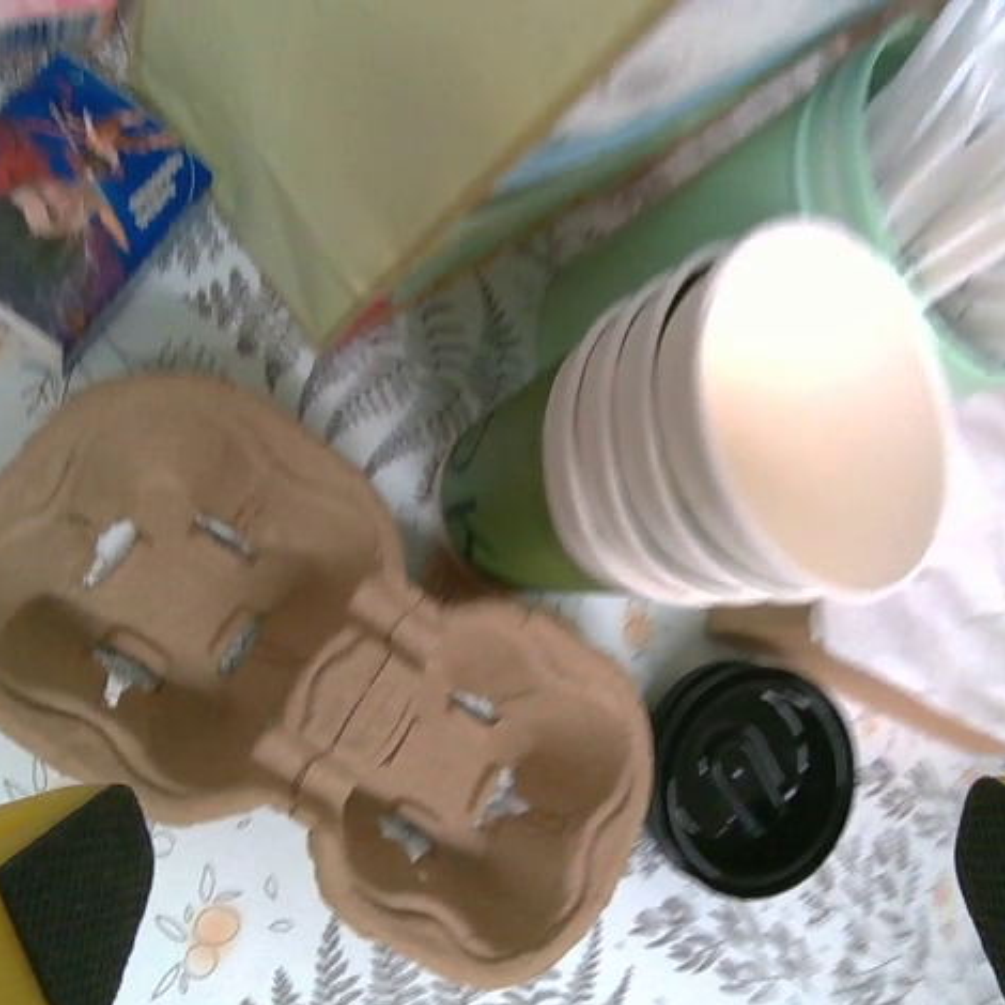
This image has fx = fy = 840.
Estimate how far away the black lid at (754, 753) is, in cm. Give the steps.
Real span ≈ 8.8 cm
Edges: (748, 897), (758, 666)
Span in pixels = sqrt((758 - 748)^2 + (897 - 666)^2) = 231 px
Distance = focal length * real span / span in pixels = 840 * 8.8 / 231 = 32.0 cm
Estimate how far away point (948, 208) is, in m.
0.19
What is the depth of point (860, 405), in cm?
22.3
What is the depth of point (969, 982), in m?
0.43
